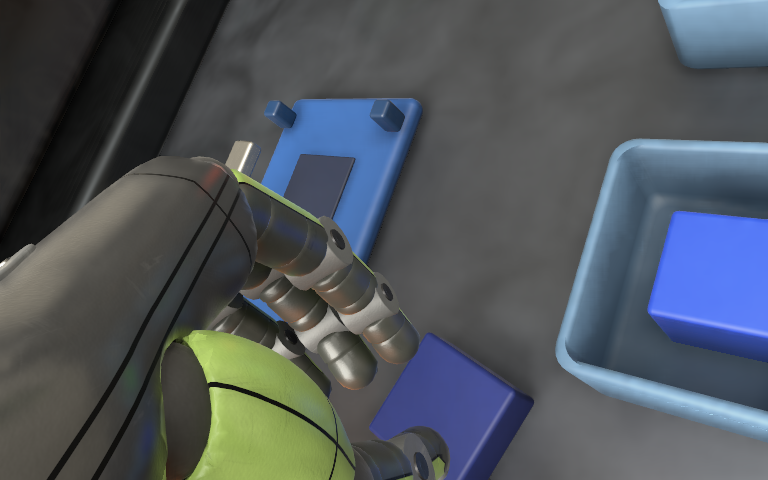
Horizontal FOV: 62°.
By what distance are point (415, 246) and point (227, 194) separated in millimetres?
170

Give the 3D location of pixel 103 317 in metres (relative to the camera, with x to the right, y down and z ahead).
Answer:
(-0.038, 0.011, 0.087)

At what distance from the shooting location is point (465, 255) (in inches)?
10.92

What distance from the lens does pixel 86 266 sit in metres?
0.095

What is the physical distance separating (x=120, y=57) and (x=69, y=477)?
0.445 meters

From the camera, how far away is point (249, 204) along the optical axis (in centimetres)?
14.6

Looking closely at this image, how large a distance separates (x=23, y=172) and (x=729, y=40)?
0.435m

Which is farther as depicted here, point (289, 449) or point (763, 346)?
point (763, 346)

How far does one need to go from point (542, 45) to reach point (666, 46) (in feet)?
0.185

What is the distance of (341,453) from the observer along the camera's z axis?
116 mm

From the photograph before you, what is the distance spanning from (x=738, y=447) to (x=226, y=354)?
0.170m

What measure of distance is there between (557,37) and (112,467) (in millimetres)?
273

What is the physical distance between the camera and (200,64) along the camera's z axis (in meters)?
0.468

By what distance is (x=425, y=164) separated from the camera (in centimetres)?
31.0

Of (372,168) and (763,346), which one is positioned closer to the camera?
(763,346)

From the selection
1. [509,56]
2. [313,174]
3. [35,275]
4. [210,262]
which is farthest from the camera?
[313,174]

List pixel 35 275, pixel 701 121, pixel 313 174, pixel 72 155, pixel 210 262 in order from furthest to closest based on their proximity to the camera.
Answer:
1. pixel 72 155
2. pixel 313 174
3. pixel 701 121
4. pixel 210 262
5. pixel 35 275

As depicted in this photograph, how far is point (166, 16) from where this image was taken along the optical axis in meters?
0.444

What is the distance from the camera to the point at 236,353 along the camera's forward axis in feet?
0.332

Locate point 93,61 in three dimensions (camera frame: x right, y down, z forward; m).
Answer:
(-0.219, -0.135, 0.483)

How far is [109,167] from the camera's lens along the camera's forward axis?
42.2 centimetres

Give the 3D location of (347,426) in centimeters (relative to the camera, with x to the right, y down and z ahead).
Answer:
(-1.6, 8.1, 27.8)

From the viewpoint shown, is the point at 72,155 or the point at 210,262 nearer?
the point at 210,262
